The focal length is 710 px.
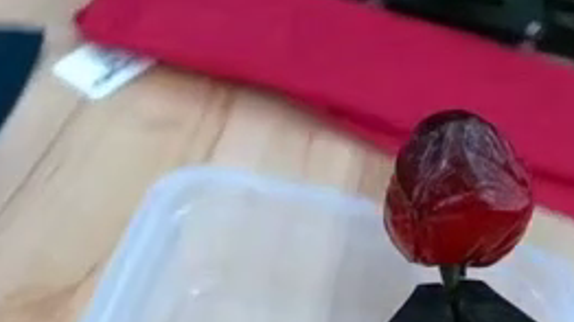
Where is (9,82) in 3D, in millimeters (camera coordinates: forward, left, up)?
(377, 136, 39)

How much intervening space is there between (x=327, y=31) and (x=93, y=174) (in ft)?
0.560

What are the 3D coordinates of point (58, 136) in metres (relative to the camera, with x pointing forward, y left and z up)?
(0.360, 0.108, 0.011)

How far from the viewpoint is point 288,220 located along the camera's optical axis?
0.342 m

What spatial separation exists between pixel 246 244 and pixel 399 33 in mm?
195

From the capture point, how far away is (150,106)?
1.266 feet

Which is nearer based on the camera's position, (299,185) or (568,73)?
(299,185)

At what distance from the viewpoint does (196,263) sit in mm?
316

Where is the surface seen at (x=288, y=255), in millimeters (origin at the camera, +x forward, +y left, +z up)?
(326, -1, -43)

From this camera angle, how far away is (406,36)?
0.453 meters

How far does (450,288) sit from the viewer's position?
0.100 meters

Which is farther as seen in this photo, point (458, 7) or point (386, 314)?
point (458, 7)

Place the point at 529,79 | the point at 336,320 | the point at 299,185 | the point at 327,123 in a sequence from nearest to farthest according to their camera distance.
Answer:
the point at 336,320 < the point at 299,185 < the point at 327,123 < the point at 529,79

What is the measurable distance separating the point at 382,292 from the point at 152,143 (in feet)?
0.450

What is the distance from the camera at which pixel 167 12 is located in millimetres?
421

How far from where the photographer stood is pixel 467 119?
0.353 feet

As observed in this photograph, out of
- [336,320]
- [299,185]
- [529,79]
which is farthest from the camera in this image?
[529,79]

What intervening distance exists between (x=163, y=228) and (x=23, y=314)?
2.67 inches

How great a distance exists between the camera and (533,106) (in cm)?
42.5

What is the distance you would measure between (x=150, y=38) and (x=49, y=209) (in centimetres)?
12.2

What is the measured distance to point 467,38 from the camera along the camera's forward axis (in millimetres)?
465

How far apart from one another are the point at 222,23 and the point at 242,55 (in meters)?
0.029
